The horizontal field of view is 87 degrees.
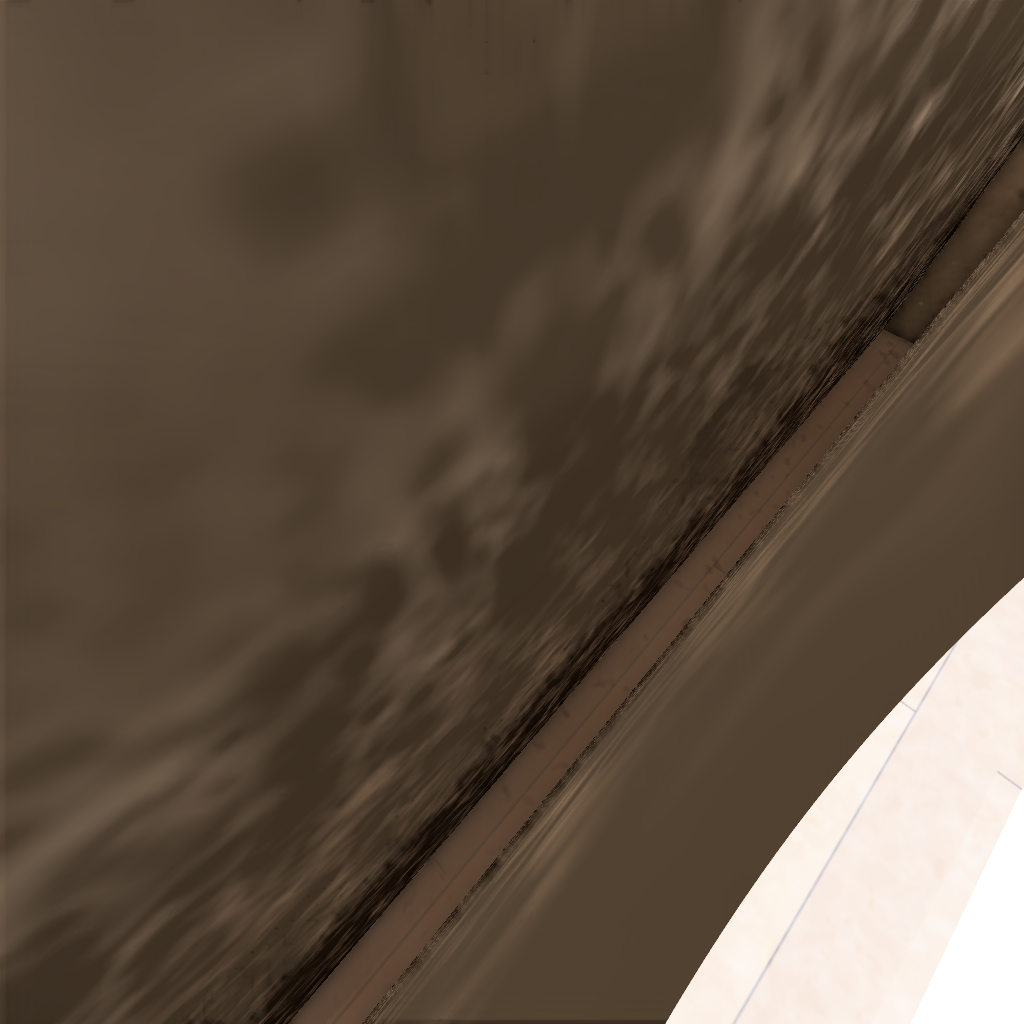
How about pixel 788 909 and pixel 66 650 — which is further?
pixel 788 909

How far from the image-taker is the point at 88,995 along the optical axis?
7.38 inches

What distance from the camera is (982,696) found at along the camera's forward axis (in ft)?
3.16

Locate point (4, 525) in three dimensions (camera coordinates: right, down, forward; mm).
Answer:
(-68, 2, 72)

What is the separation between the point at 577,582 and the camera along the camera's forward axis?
0.39m

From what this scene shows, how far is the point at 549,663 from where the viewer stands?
21.34 inches

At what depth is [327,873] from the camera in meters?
0.36

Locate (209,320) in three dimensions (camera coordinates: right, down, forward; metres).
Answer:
(-0.043, -0.027, 0.076)

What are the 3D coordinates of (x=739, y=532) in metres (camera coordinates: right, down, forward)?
(0.486, 0.044, 1.138)

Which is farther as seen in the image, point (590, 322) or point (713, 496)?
point (713, 496)

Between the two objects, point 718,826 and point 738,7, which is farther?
point 738,7

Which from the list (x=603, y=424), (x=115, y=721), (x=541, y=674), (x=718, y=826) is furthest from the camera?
(x=541, y=674)

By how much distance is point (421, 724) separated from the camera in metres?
0.30

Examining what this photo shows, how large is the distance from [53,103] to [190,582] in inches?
3.02

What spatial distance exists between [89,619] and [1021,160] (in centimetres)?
154.2

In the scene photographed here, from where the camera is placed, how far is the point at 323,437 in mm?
107

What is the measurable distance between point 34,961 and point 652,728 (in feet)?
0.62

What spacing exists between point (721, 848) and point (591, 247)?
5.62 inches

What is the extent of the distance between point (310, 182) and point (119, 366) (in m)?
0.04

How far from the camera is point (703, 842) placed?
0.02 m

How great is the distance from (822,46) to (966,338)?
14.3cm

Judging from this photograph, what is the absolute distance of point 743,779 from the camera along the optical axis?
2.3 centimetres

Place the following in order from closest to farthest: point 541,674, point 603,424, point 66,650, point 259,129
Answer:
point 259,129, point 66,650, point 603,424, point 541,674
